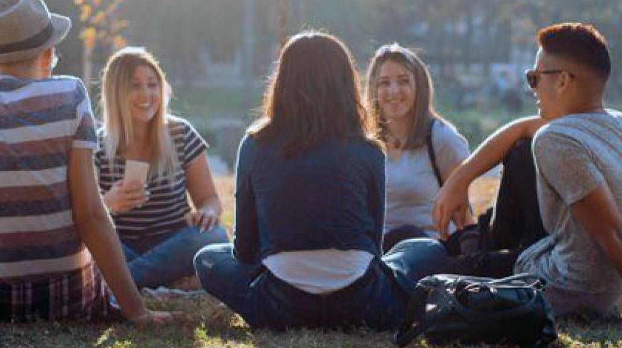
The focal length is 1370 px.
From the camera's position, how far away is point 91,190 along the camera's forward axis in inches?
226

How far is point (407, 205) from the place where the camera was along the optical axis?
7637 millimetres

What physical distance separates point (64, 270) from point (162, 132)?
1694 millimetres

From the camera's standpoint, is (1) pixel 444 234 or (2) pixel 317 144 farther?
(1) pixel 444 234

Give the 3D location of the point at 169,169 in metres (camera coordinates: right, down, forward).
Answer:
(-0.79, -0.03, 7.63)

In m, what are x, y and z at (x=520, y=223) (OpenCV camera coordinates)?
(1.00, 0.24, 6.57)

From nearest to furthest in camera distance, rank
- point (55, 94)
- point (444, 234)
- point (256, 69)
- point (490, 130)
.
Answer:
point (55, 94) → point (444, 234) → point (490, 130) → point (256, 69)

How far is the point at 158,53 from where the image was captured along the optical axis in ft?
159

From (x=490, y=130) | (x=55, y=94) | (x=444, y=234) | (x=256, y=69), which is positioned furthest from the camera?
(x=256, y=69)

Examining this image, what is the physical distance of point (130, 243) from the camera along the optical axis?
25.4 feet

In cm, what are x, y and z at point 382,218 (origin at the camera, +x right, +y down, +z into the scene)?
(32, 19, 603)

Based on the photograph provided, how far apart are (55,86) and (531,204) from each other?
230 centimetres

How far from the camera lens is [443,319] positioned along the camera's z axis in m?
5.44

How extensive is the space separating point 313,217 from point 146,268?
76.8 inches

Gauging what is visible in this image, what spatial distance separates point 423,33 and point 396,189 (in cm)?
6882

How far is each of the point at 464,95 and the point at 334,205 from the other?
1882 inches

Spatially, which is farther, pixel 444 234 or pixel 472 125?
pixel 472 125

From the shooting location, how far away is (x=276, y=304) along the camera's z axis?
595 centimetres

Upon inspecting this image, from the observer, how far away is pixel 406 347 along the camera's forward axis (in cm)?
550

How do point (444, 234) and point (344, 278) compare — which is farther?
point (444, 234)

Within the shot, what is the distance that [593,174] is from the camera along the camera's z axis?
581 centimetres

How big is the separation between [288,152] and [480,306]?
1.04 meters

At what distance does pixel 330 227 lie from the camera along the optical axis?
227 inches
